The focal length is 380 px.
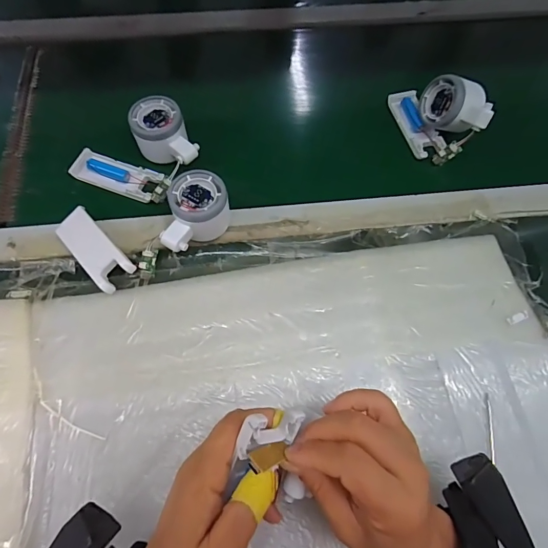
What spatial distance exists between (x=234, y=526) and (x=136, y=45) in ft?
2.657

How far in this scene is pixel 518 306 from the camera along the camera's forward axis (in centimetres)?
38.9

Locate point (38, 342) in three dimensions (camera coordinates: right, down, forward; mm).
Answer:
(-224, 65, 359)

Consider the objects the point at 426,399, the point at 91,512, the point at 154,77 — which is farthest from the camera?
the point at 154,77

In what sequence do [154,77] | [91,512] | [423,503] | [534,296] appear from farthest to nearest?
[154,77], [534,296], [91,512], [423,503]

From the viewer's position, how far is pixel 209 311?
38.4cm

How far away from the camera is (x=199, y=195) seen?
0.381 m

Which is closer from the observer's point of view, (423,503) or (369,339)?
(423,503)

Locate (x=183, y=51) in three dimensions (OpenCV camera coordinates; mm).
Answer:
(-189, -461, 784)

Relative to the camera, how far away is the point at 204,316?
38.2 cm

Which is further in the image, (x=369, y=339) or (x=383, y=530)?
(x=369, y=339)

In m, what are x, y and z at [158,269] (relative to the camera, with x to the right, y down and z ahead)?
(-0.121, -0.005, 0.396)

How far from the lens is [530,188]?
1.465 ft

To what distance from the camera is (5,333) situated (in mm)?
362

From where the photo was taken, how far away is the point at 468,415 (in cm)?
34.8

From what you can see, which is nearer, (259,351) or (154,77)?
(259,351)

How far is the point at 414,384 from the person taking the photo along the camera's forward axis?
0.359 metres

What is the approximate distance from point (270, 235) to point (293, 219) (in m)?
0.035

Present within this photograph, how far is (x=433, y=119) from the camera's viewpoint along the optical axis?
1.508 ft

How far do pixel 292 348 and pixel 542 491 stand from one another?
0.813 ft

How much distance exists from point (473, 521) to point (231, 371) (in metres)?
0.219

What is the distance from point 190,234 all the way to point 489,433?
13.30 inches

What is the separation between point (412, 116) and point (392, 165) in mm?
735
